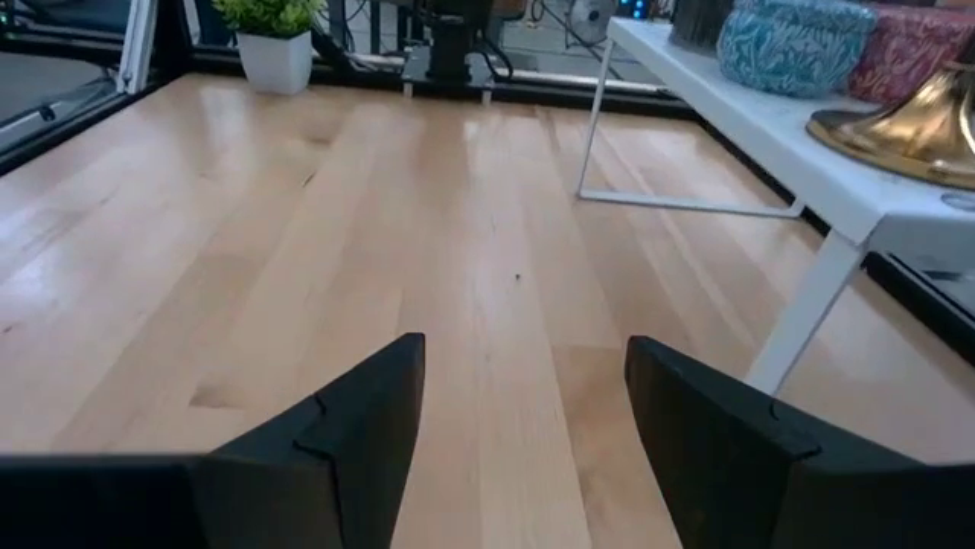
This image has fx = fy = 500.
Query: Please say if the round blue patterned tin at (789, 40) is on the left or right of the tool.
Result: right
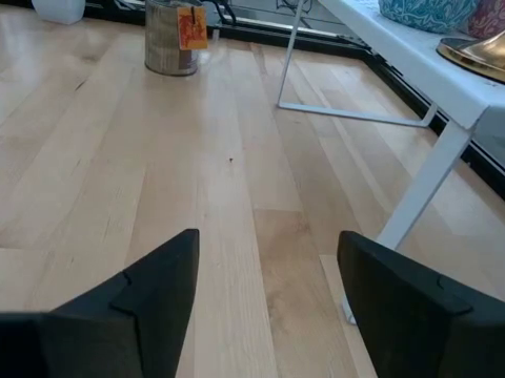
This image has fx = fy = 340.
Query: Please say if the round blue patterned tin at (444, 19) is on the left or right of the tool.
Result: right
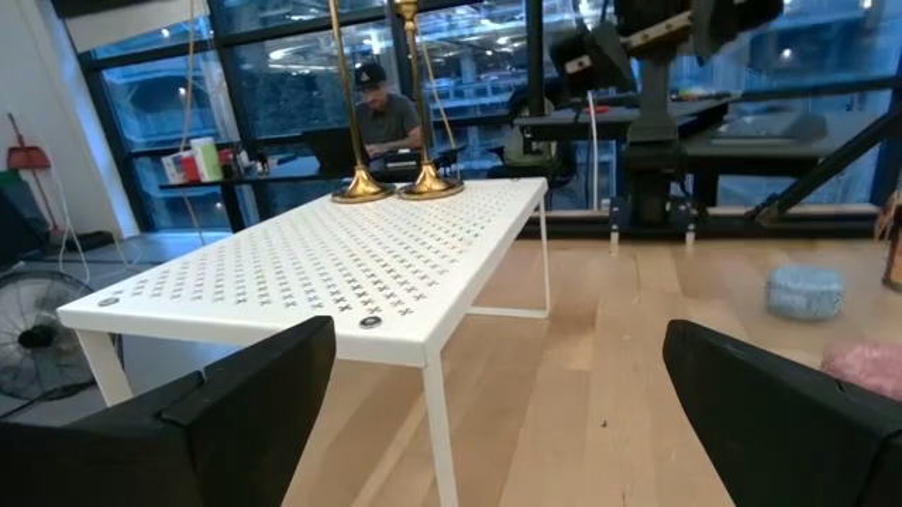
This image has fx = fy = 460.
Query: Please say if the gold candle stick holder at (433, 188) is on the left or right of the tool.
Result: left
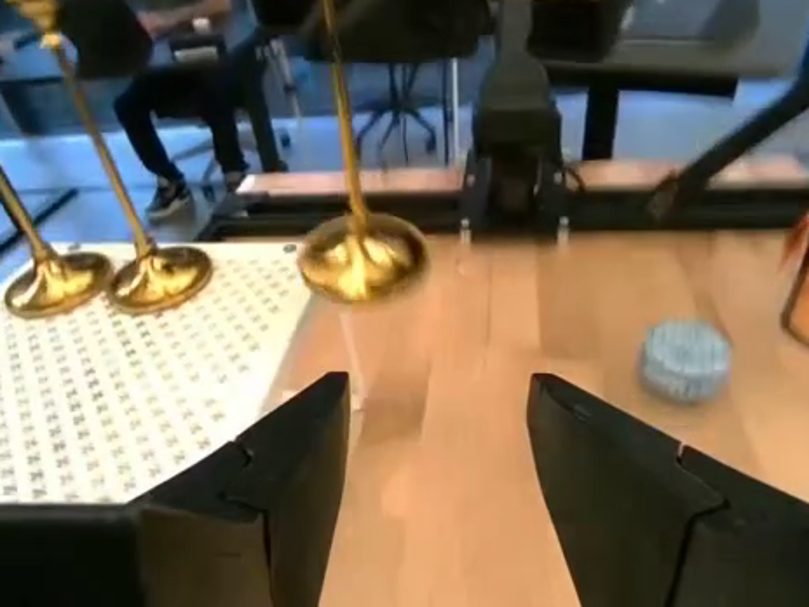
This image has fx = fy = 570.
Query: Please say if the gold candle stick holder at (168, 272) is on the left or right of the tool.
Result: left
